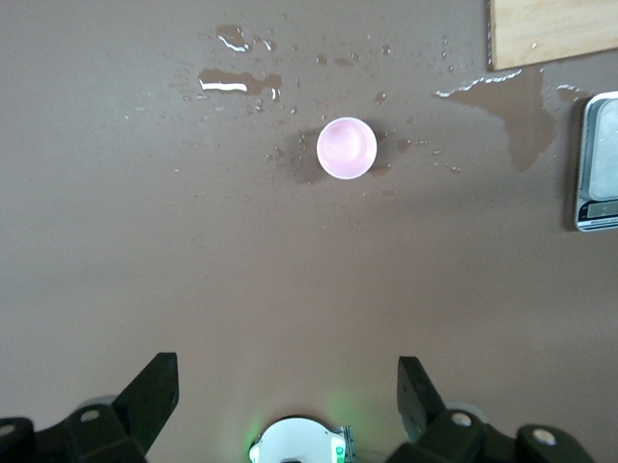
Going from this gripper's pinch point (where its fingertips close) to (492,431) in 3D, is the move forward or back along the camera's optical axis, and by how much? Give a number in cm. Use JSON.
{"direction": "back", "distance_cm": 5.8}

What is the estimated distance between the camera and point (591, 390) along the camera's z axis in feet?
2.31

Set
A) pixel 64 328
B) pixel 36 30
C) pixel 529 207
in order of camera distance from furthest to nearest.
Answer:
pixel 64 328
pixel 529 207
pixel 36 30

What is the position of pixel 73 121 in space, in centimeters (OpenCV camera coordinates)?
(-34.6, -16.7, 53.9)

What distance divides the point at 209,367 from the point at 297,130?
17.54 inches

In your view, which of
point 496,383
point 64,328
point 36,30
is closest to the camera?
point 36,30

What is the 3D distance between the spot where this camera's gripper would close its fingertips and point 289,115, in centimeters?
44.6

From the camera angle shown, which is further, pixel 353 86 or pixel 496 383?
pixel 496 383

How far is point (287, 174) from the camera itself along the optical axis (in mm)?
569

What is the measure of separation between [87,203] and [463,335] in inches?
26.15

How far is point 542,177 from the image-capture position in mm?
575

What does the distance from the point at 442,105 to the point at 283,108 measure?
0.757 ft

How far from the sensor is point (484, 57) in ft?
1.71

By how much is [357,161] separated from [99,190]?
0.40 metres

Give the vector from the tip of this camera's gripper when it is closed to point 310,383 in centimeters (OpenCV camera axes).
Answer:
(0.7, 21.2, 52.7)

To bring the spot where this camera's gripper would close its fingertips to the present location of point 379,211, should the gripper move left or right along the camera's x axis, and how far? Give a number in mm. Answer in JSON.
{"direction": "right", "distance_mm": 116}

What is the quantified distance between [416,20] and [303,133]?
21.5cm

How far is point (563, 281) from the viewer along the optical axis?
2.072ft

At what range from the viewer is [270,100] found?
0.54 metres

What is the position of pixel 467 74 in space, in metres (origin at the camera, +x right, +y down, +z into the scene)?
(0.221, -0.228, 0.527)

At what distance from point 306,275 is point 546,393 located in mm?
517

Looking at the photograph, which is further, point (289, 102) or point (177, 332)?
point (177, 332)

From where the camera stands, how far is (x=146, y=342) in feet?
2.16

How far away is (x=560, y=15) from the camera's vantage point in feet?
1.61

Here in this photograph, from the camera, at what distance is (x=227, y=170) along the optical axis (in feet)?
1.85

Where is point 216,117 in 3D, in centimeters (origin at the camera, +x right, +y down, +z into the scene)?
(-13.8, -17.2, 54.1)
